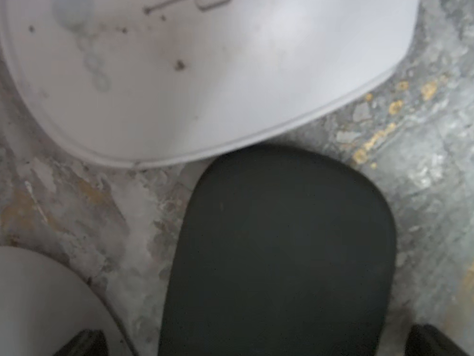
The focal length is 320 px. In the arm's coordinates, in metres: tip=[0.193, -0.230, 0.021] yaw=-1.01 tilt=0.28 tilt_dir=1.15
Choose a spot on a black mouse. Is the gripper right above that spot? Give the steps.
Black mouse: at (279, 291)
Spot straight below the gripper: (257, 336)
Offset right in the picture ≈ 0.006 m
Offset up in the picture ≈ 0.019 m
Picture right, in the arm's axes = (cos(yaw), sin(yaw)) = (cos(-1.01), sin(-1.01)) = (0.532, -0.847)
Picture up, in the arm's axes = (-sin(yaw), cos(yaw)) = (0.847, 0.532)
Move = offset right · picture right + offset up · picture up = 0.006 · (0.532, -0.847) + 0.019 · (0.847, 0.532) = (0.019, 0.005) m
Target = tip + move = (0.193, -0.230) + (0.019, 0.005) = (0.212, -0.225) m
Distance to move = √(0.019² + 0.005²) = 0.01965 m
Lined up (within 0.02 m)? 0.01965 < 0.02, so yes
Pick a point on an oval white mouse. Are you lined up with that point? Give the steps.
Oval white mouse: at (209, 0)
Spot straight below the gripper: (257, 336)
Offset right in the picture ≈ -0.008 m
Offset up in the picture ≈ 0.084 m
Picture right, in the arm's axes = (cos(yaw), sin(yaw)) = (cos(-1.01), sin(-1.01)) = (0.532, -0.847)
Picture up, in the arm's axes = (-sin(yaw), cos(yaw)) = (0.847, 0.532)
Move = offset right · picture right + offset up · picture up = -0.008 · (0.532, -0.847) + 0.084 · (0.847, 0.532) = (0.067, 0.051) m
Target = tip + move = (0.193, -0.230) + (0.067, 0.051) = (0.260, -0.179) m
Distance to move = √(0.067² + 0.051²) = 0.084 m
Lined up (within 0.02 m)? 0.084 ≥ 0.02, so no
